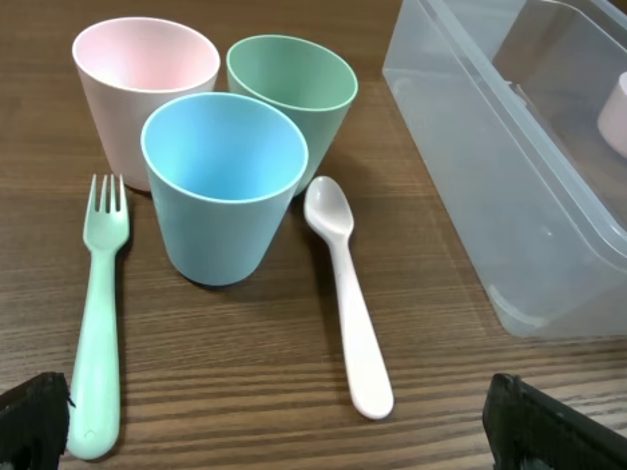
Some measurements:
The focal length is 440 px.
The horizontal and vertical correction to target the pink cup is 8.1 cm to the left and 5.4 cm up.
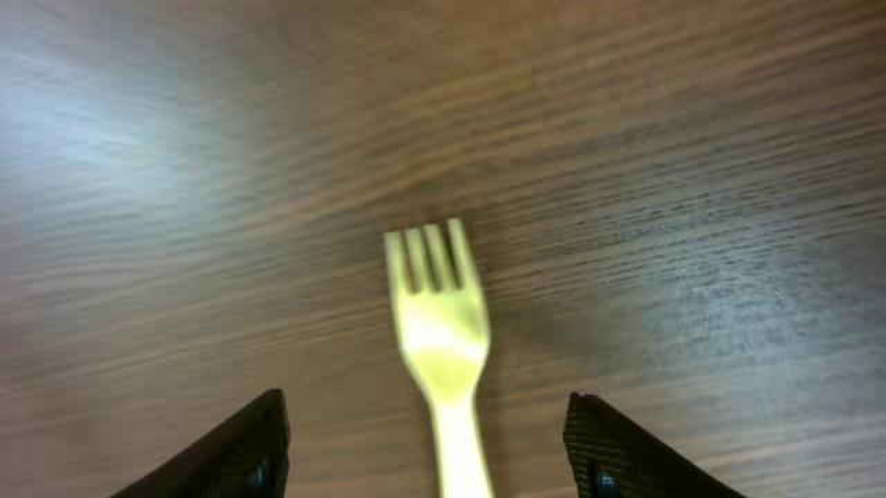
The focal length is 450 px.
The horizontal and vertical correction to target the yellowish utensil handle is 0.5 cm to the right and 6.3 cm down.
